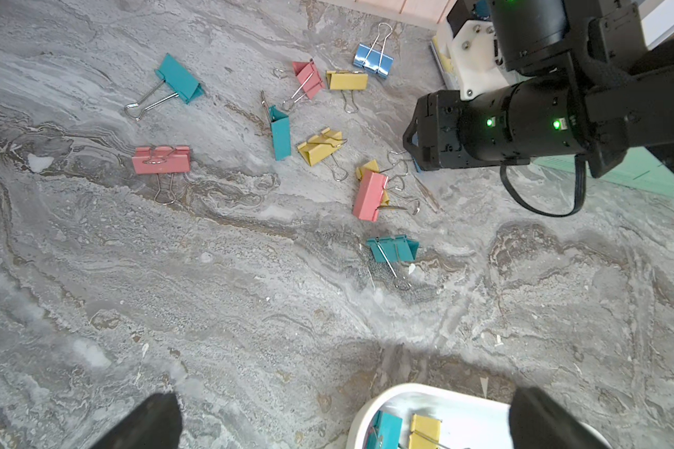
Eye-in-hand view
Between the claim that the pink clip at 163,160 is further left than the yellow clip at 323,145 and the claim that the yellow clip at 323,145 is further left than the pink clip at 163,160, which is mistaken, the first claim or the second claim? the second claim
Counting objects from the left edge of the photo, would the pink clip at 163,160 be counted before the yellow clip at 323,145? yes
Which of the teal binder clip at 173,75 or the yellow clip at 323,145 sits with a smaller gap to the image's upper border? the teal binder clip
